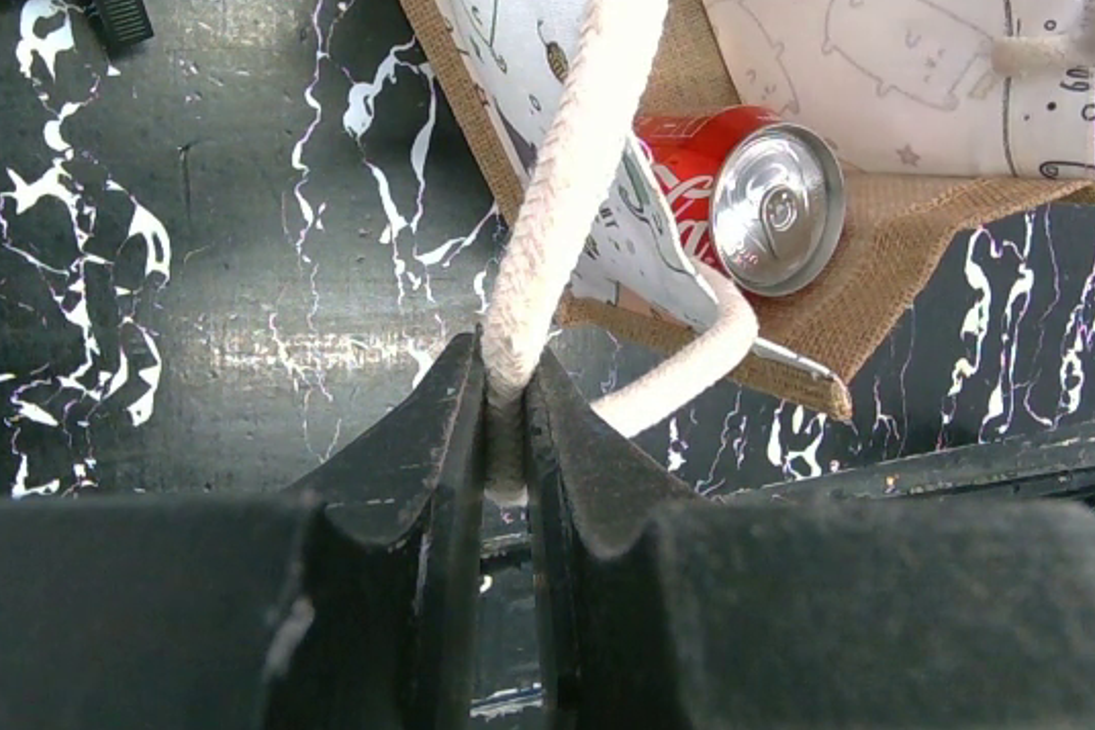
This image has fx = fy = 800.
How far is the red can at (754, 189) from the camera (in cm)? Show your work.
True size ≈ 5.9 cm
Edge pixels: (722, 112), (796, 289)
Size in pixels = sqrt((796 - 722)^2 + (289 - 112)^2) = 192 px
Distance = focal length * true size / size in pixels = 800 * 5.9 / 192 = 24.6 cm
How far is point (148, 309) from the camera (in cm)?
28.1
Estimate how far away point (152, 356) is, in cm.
28.3
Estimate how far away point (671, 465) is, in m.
0.388
